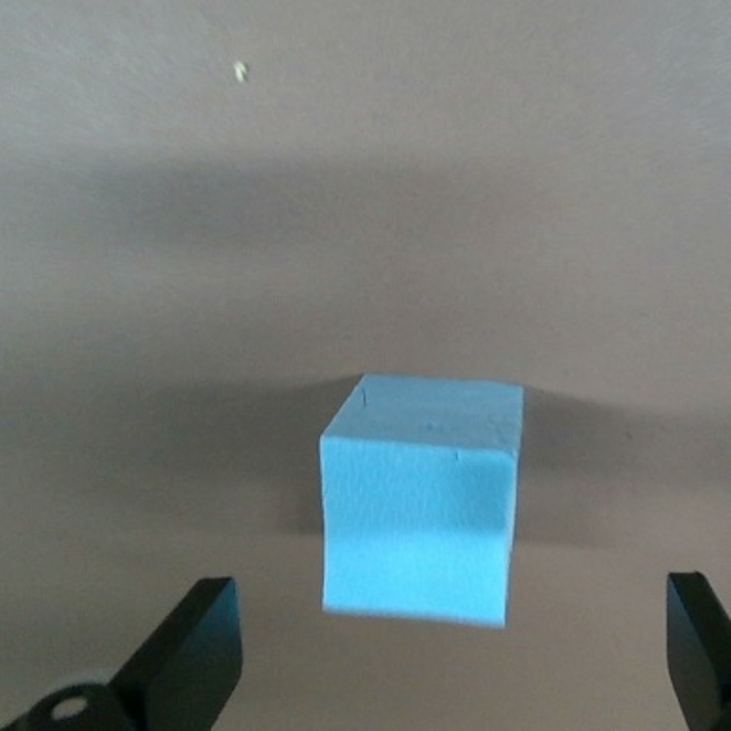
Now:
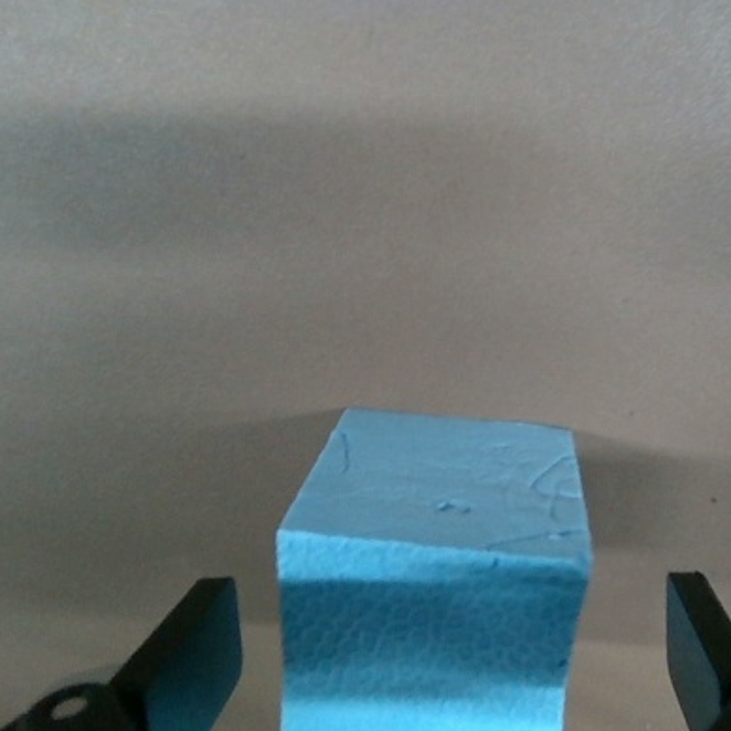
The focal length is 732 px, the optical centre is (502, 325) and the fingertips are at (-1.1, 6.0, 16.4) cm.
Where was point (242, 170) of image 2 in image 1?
[291, 209]
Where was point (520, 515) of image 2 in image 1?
[476, 431]
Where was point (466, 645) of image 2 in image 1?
[439, 508]
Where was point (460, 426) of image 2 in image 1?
[443, 383]
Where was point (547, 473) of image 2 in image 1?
[499, 410]
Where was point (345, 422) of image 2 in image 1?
[364, 381]
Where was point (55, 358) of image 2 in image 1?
[156, 339]
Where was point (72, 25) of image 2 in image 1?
[180, 119]
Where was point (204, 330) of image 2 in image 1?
[262, 318]
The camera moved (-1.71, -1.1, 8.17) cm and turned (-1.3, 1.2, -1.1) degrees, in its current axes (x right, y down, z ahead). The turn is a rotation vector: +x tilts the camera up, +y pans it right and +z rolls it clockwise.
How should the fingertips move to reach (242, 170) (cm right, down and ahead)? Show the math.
Match in image 1: (291, 209)
Lens distortion: small
Corrected for the turn = (291, 209) rotated by (1.3, -1.2, 1.1) degrees = (276, 187)
Disparity in x = 276 - 242 = 34 px
Pixels from centre = 276 - 502 = -226 px
Depth = (focal length · move right - pixels from centre · move ahead) / disparity = (732 · (-1.71) - (-226) · 8.17) / 34 = (-1251.72 - (-1846.42)) / 34 = 594.7 / 34 = 17.5 cm
Right of the camera = (x - centre x) · depth / focal length = (242 - 502) · 17.5 / 732 = -6.2 cm
Down from the camera = (y - centre y) · depth / focal length = (170 - 325) · 17.5 / 732 = -3.7 cm
Offset = (right, down, depth) - fingertips = (-6.2, -3.7, 17.5) - (-1.1, 6.0, 16.4) = (-5.1, -9.7, 1.1) cm
Would closing now pinch that exact spot? no
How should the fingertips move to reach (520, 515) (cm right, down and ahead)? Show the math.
Match in image 1: (476, 431)
Lens distortion: small
Corrected for the turn = (476, 431) rotated by (1.3, -1.2, 1.1) degrees = (459, 414)
Disparity in y = 414 - 515 = -101 px
Pixels from centre = 414 - 325 = 89 px
Depth = (focal length · move down - pixels from centre · move ahead) / disparity = (732 · (-1.1) - 89 · 8.17) / (-101) = (-805.2 - 727.13) / (-101) = -1532.33 / (-101) = 15.2 cm
Right of the camera = (x - centre x) · depth / focal length = (520 - 502) · 15.2 / 732 = 0.4 cm
Down from the camera = (y - centre y) · depth / focal length = (515 - 325) · 15.2 / 732 = 3.9 cm
Offset = (right, down, depth) - fingertips = (0.4, 3.9, 15.2) - (-1.1, 6.0, 16.4) = (1.5, -2.1, -1.2) cm
Would closing now pinch that exact spot? no
